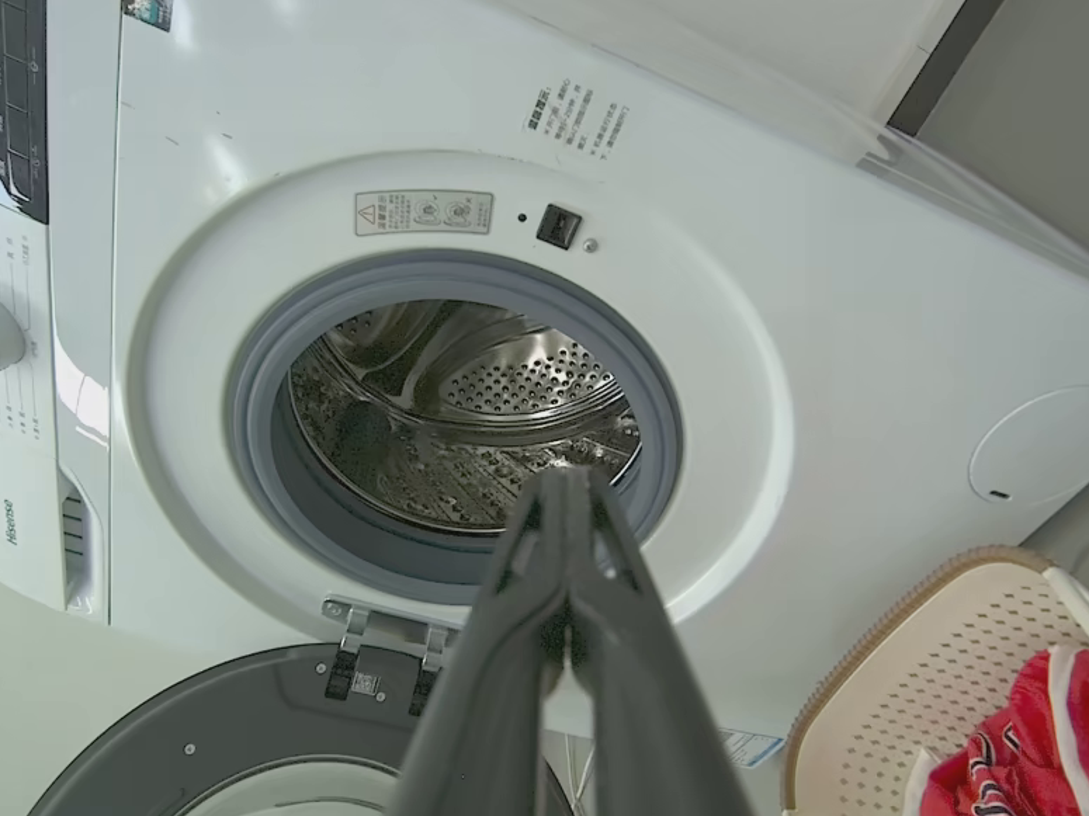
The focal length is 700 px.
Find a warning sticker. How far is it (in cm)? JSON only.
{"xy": [389, 209], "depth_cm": 41.4}
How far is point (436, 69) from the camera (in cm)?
34.9
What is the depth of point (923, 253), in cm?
41.0
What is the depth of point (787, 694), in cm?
70.5
